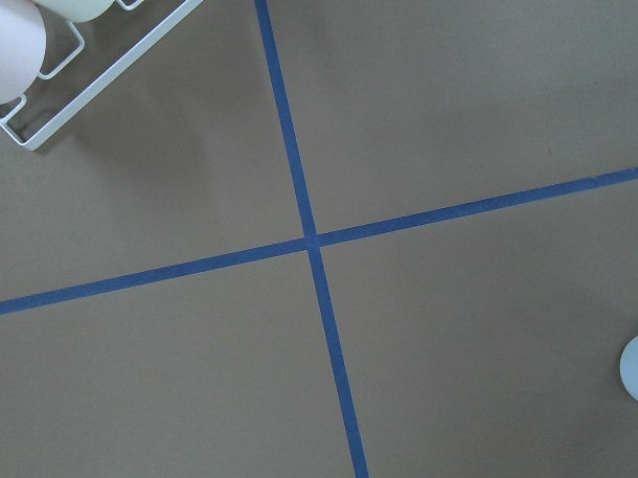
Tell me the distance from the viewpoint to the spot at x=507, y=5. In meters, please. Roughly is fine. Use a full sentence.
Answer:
Along the camera's viewing axis, the spot at x=507, y=5 is 0.41 m out.
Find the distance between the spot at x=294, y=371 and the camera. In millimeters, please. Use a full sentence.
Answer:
The depth of the spot at x=294, y=371 is 379 mm.
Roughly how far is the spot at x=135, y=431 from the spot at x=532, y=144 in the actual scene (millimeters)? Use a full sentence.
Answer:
Taking depth into account, the spot at x=135, y=431 and the spot at x=532, y=144 are 389 mm apart.
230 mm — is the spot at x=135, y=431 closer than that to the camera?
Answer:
nope
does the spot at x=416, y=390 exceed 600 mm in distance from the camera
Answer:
nope
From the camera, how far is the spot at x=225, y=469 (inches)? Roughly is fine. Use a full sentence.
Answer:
The spot at x=225, y=469 is at a depth of 15 in.
